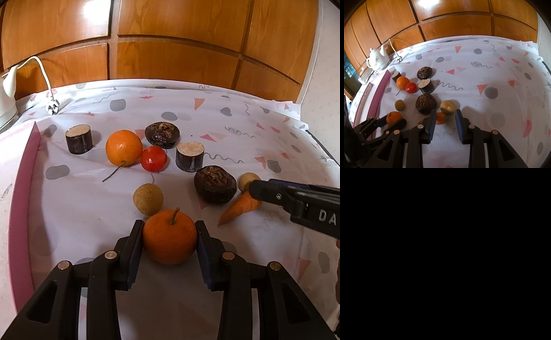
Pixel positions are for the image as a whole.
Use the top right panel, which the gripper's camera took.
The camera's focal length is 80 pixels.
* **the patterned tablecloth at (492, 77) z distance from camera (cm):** 17.2
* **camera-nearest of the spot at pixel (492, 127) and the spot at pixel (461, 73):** spot at pixel (492, 127)
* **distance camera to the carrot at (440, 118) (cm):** 12.4
